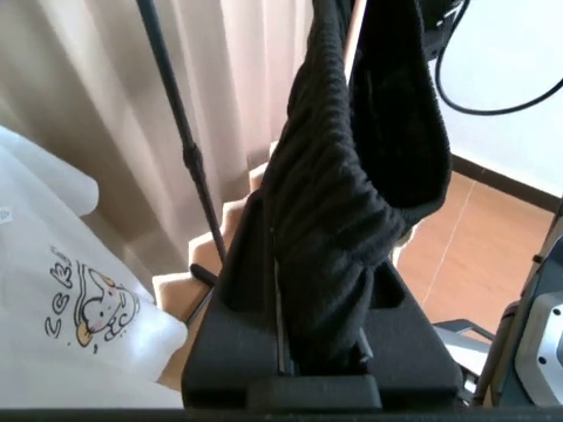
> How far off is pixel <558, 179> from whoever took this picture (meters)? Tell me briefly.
Estimated at 1.42 m.
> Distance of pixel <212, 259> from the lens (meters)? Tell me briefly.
Approximately 1.43 m.
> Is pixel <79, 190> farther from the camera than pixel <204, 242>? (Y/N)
N
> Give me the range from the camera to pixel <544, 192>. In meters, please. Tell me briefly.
1.47 m or so.
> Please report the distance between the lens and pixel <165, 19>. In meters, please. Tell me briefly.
Around 0.75 m.
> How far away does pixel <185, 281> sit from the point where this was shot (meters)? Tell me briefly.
Looks like 1.37 m.
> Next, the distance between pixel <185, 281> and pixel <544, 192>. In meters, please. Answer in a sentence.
I get 1.38 m.
